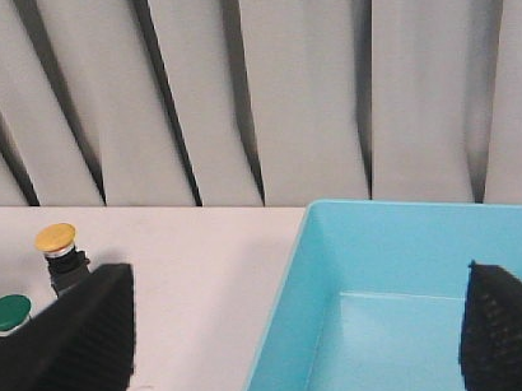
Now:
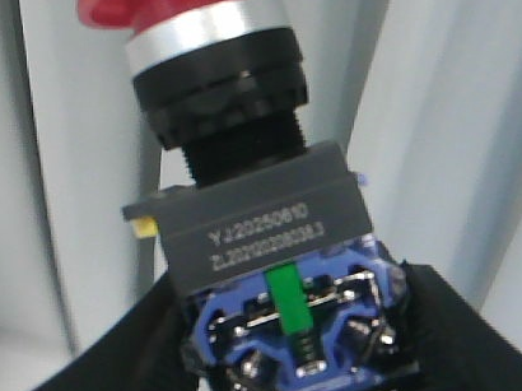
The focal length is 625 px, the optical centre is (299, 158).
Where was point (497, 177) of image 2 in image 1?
out of view
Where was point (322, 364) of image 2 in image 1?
out of view
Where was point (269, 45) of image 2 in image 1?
moved
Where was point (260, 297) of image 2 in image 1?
out of view
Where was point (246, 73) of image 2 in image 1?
out of view
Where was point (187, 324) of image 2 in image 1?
on the gripper
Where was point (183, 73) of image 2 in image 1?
out of view
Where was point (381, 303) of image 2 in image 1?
moved
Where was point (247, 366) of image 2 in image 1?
out of view
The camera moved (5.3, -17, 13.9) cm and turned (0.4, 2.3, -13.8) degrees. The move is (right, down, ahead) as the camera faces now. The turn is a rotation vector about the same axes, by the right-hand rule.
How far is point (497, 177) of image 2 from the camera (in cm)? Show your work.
Same point in image 1: out of view, so can't triangulate
Estimated depth: about 39.4 cm
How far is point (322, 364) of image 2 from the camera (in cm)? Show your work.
Same point in image 1: out of view, so can't triangulate
Estimated depth: about 9.6 cm
